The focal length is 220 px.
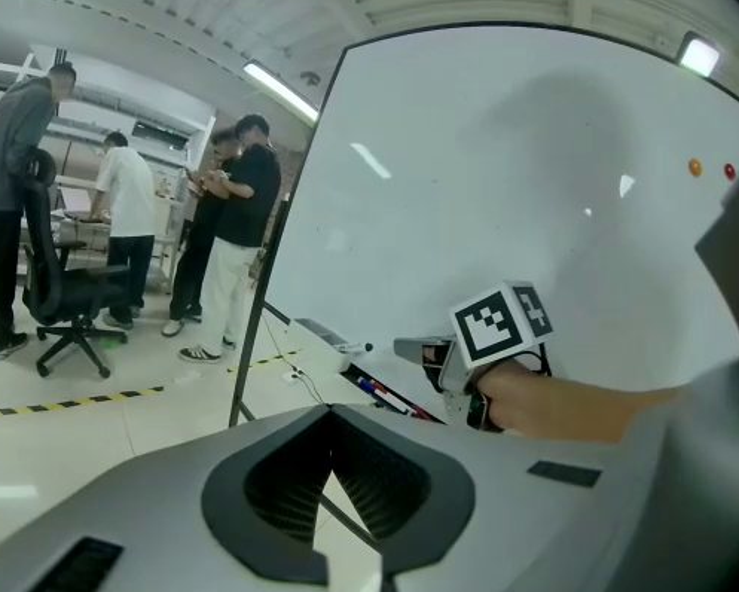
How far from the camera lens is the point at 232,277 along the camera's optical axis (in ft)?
4.18

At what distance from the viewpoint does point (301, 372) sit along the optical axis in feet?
5.63

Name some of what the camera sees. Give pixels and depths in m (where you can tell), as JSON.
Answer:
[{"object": "whiteboard", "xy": [530, 165], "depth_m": 0.320}, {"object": "tray", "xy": [314, 338], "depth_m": 0.454}, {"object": "office chair", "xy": [66, 293]}]

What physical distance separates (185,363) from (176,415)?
0.47 meters

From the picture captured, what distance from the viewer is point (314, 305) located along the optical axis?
54.3 centimetres

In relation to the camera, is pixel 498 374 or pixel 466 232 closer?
pixel 498 374

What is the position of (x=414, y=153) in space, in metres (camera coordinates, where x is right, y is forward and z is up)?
(0.100, 0.420, 0.292)

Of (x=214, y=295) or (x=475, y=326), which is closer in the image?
(x=475, y=326)

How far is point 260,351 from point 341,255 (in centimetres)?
164.9

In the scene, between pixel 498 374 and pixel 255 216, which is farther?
pixel 255 216

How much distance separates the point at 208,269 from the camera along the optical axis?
1.23m

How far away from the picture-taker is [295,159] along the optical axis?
3298mm

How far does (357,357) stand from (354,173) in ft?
1.40

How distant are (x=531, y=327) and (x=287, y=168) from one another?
4.10 metres

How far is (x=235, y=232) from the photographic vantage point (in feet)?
3.91

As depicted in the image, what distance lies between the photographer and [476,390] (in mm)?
235

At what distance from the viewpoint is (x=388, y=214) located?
450mm

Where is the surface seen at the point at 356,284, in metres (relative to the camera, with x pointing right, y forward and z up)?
(-0.029, 0.488, 0.024)
